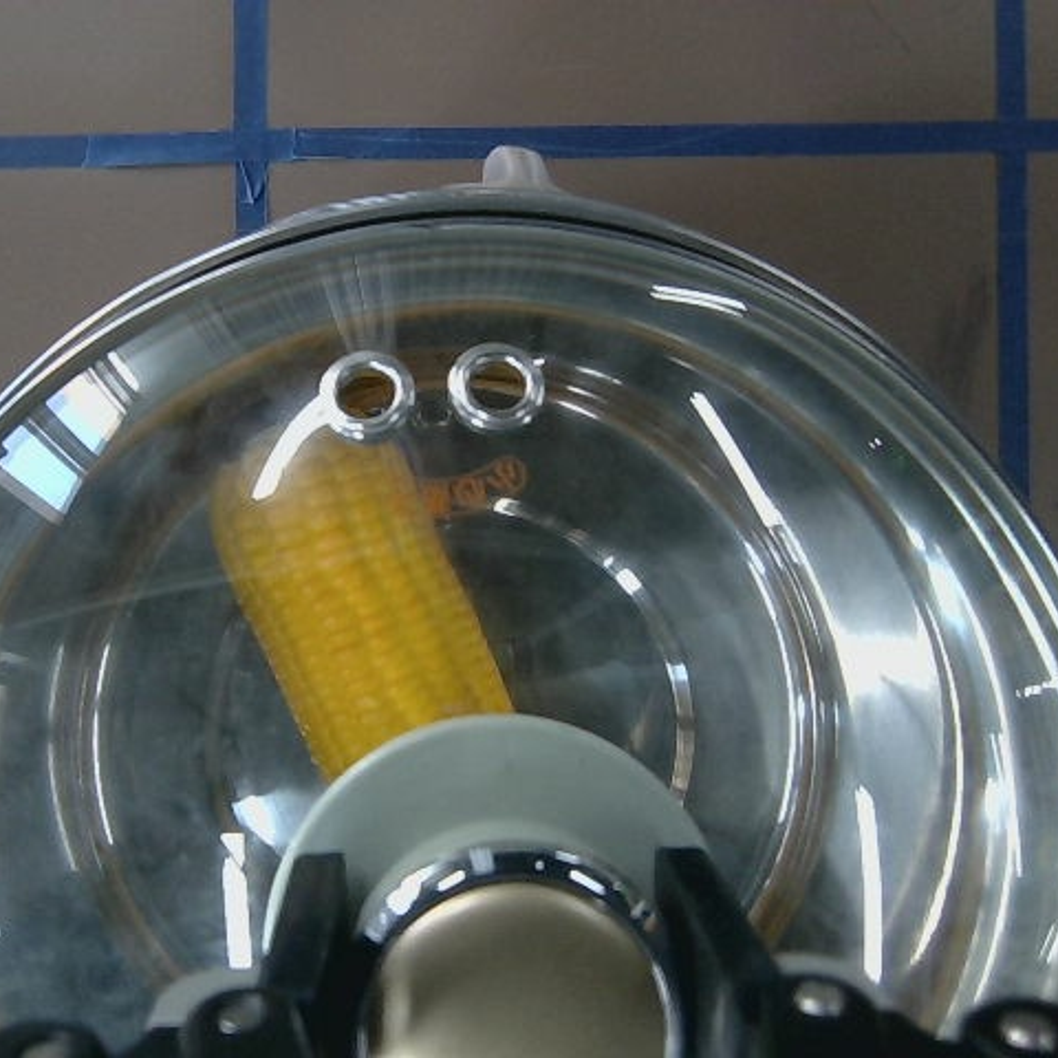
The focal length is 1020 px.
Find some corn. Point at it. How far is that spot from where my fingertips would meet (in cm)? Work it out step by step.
Where the fingertips would meet: pixel (498, 905), depth ≈ 16.0 cm
Corn: pixel (355, 605), depth ≈ 23.2 cm
Forward = object depth − fingertip depth = 23.2 − 16.0 = 7.2 cm
Right of the fingertips ≈ -2.8 cm
Down from the fingertips ≈ -4.1 cm
Straight-line distance = √(forward² + right² + down²) = √(7.2² + (-2.8)² + (-4.1)²) = 8.7 cm
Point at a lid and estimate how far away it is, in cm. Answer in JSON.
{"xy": [408, 461], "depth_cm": 23.7}
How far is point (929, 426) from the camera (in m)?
0.193
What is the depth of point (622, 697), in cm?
26.7
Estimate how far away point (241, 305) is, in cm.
20.2
